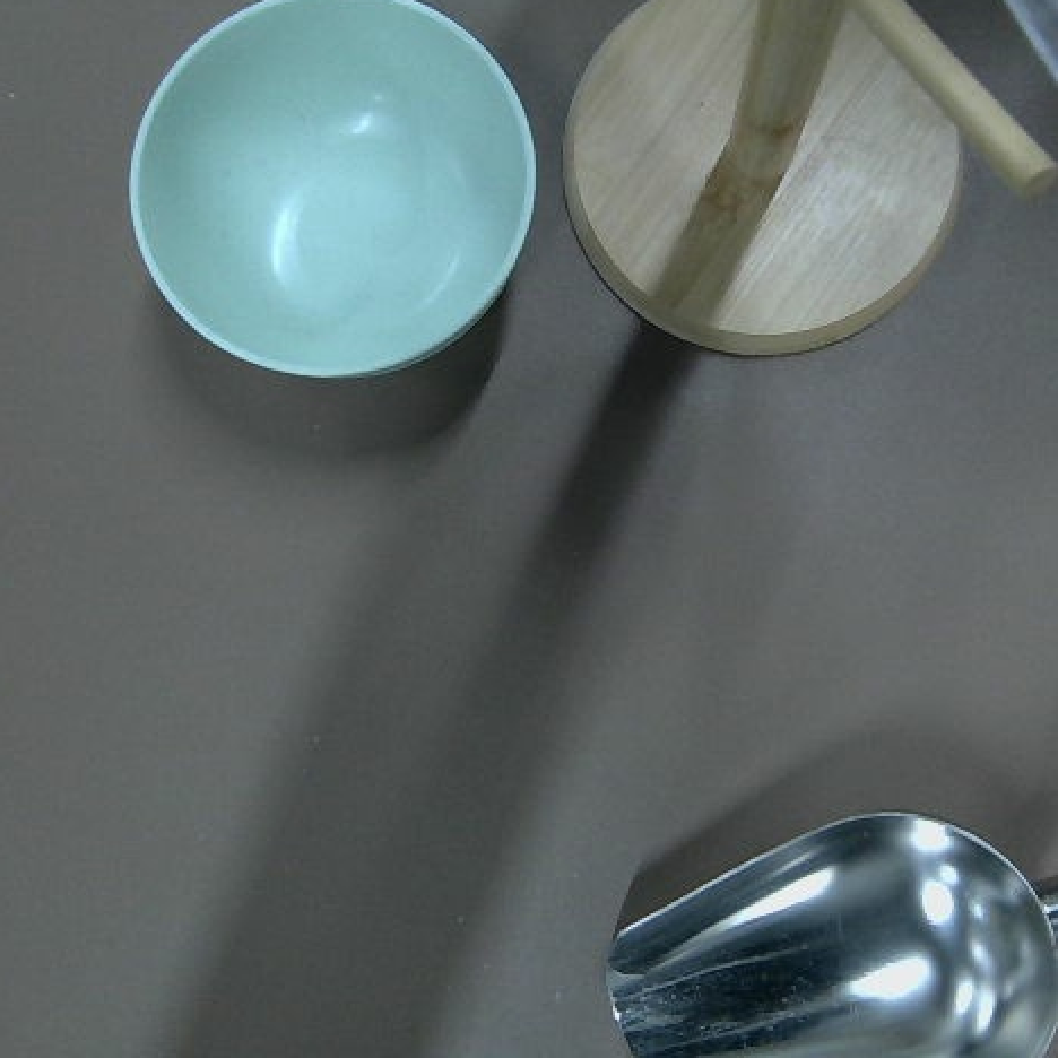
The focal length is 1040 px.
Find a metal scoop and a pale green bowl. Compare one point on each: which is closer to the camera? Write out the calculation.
Metal scoop: pixel (842, 957), depth ≈ 35.3 cm
Pale green bowl: pixel (333, 177), depth ≈ 39.3 cm
Comparison: 35.3 < 39.3
Answer: metal scoop
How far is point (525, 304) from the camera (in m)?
0.396
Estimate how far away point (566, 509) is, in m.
0.388
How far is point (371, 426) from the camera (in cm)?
39.3
